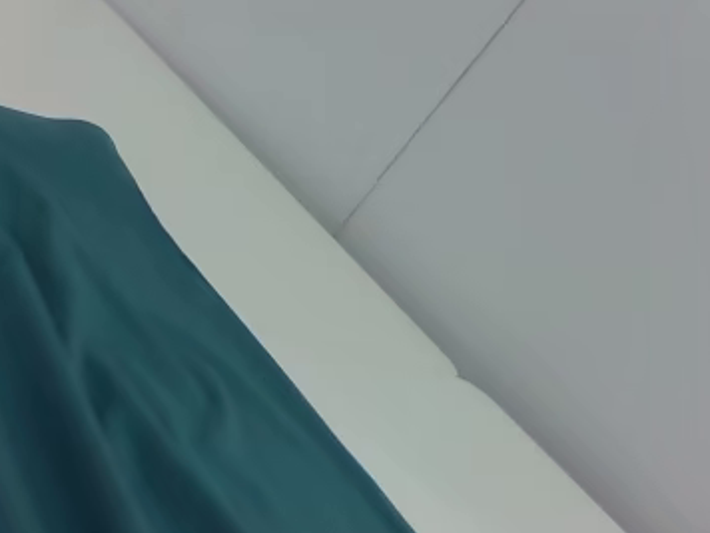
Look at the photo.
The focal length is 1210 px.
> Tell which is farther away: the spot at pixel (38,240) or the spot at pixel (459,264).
the spot at pixel (459,264)
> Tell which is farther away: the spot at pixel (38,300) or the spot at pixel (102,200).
the spot at pixel (102,200)
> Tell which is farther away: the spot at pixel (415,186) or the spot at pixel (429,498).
the spot at pixel (415,186)
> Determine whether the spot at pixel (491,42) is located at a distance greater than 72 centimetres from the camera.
yes
